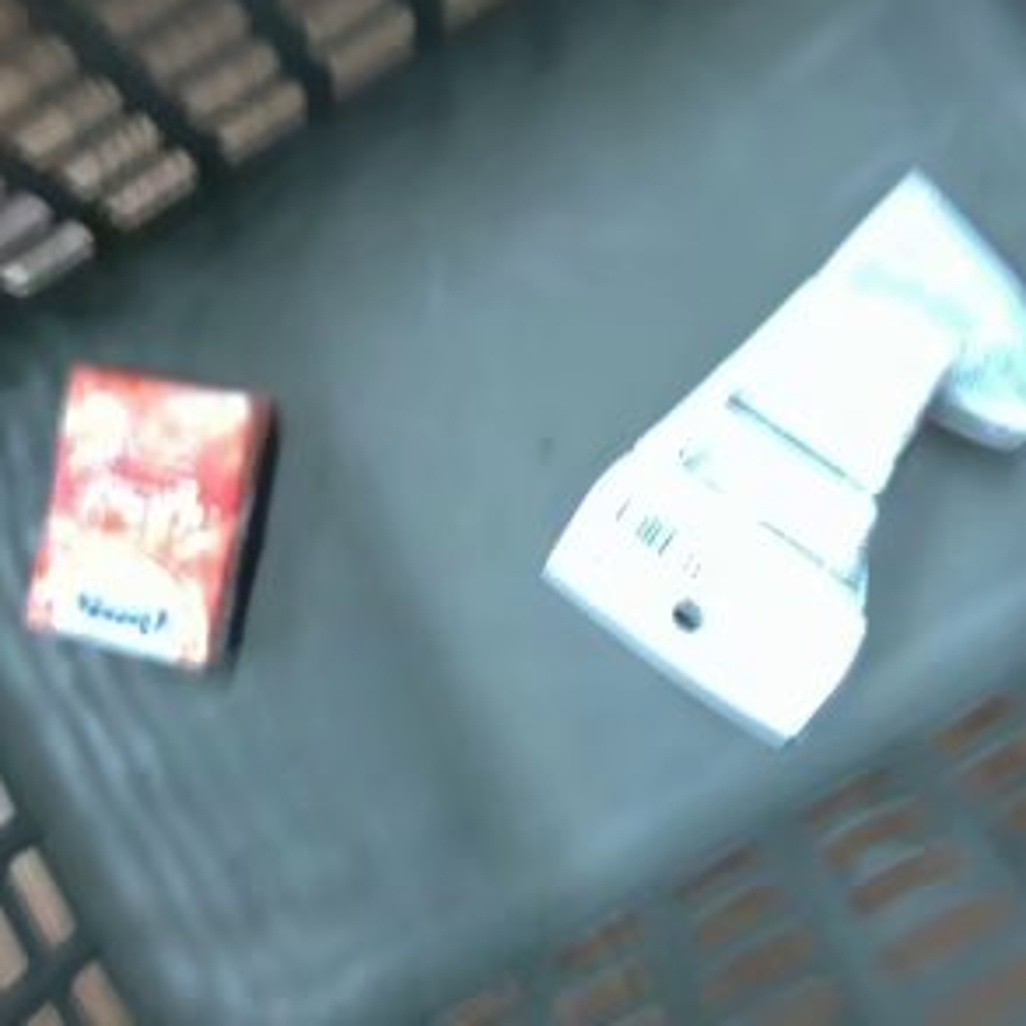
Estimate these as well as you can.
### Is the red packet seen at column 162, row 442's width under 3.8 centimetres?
No.

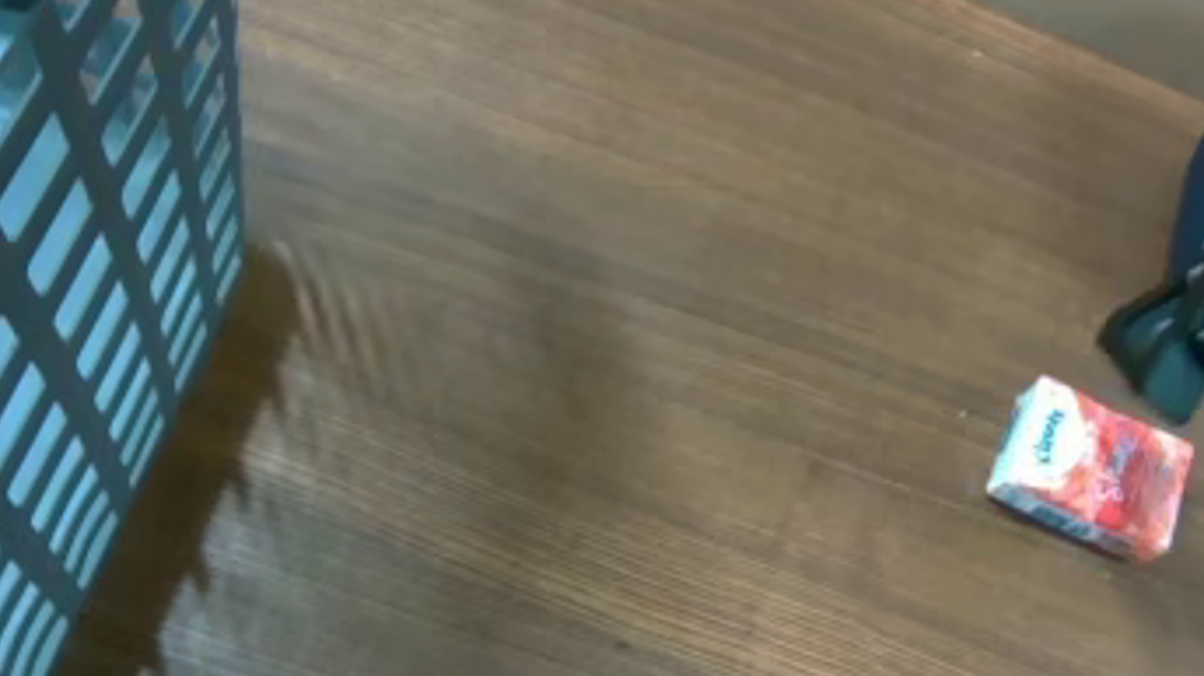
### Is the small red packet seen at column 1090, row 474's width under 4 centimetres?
No.

